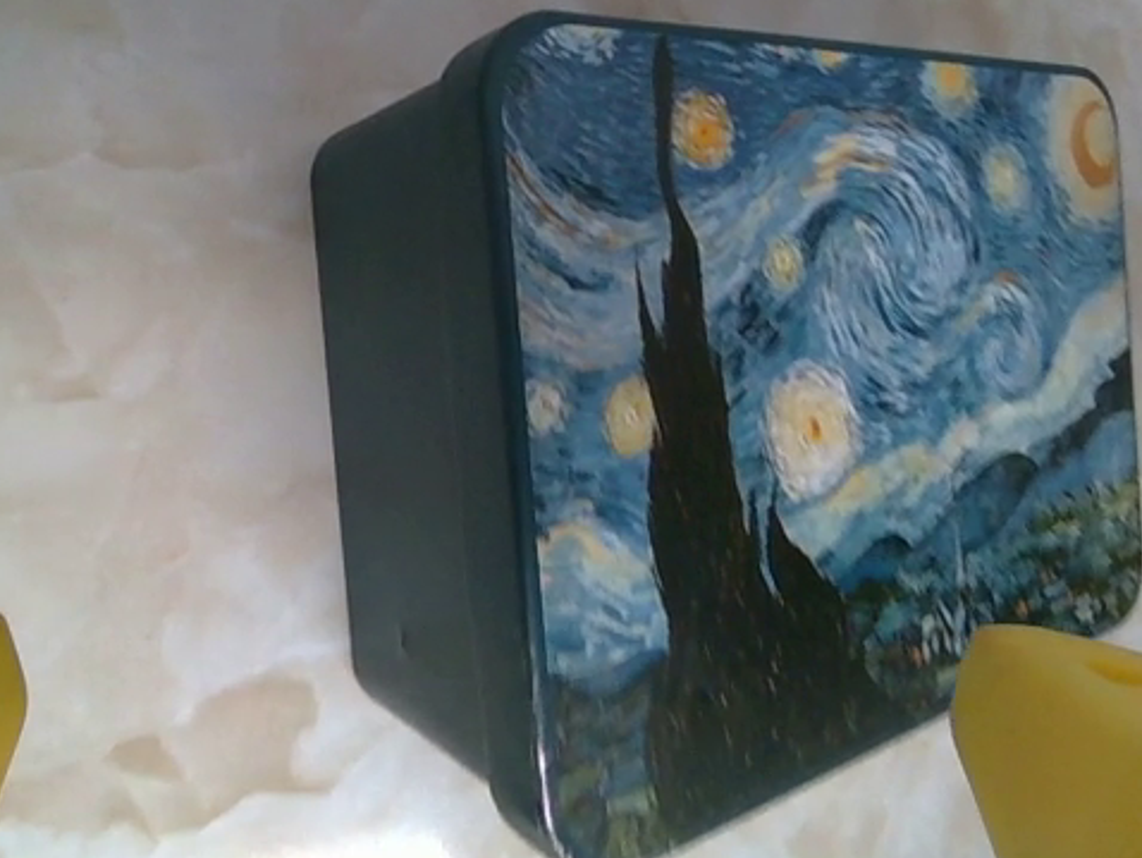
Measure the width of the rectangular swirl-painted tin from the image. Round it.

5in

